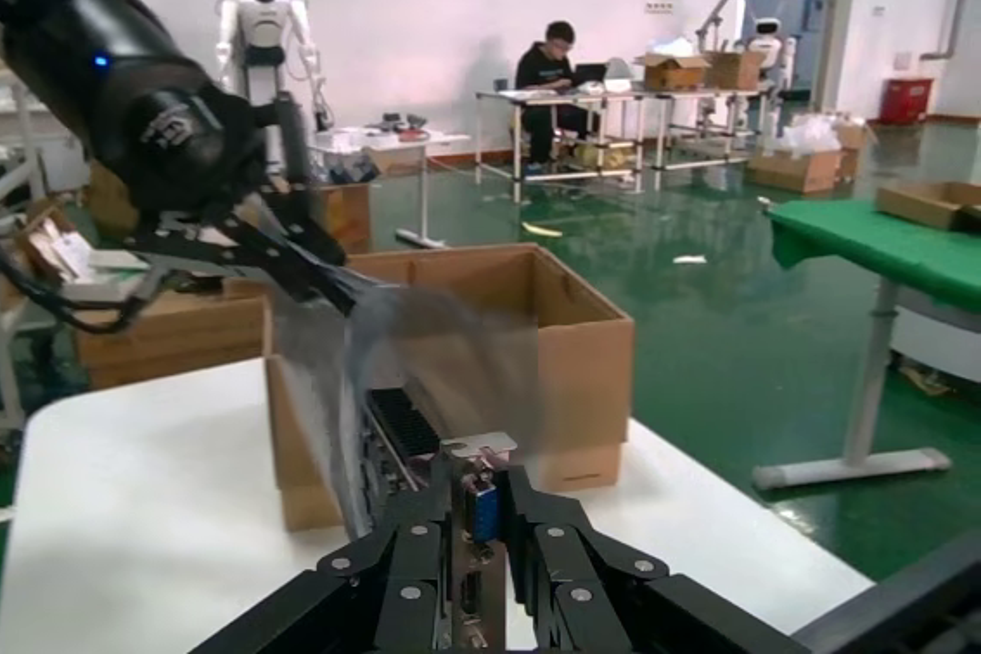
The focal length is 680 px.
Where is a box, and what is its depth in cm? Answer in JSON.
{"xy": [810, 173], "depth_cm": 460.3}
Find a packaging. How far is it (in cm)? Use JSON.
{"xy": [666, 73], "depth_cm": 471.1}
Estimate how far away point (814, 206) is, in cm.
160.0
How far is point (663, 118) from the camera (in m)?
5.183
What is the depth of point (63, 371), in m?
2.295
